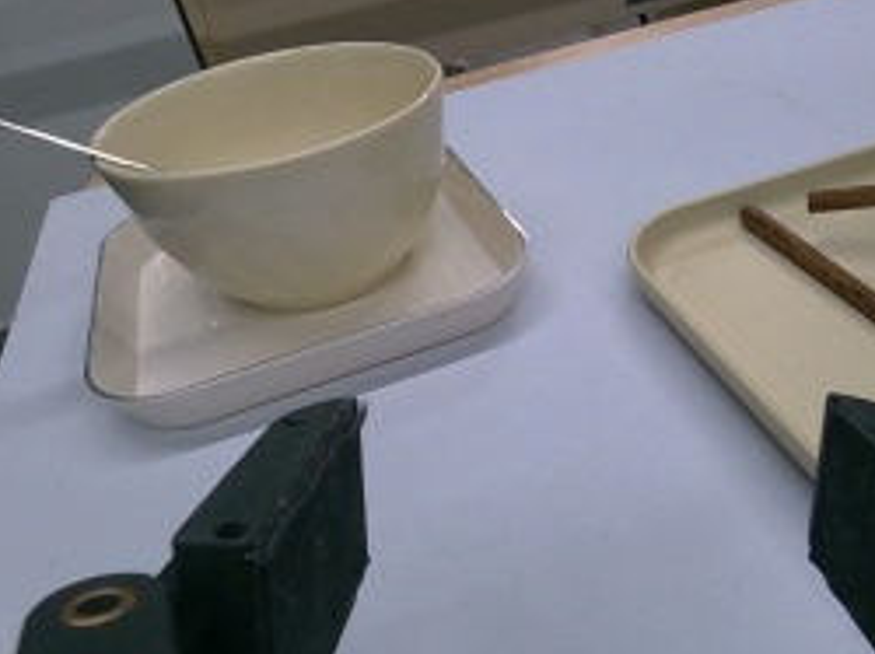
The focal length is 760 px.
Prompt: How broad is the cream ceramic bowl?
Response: 4.0 inches.

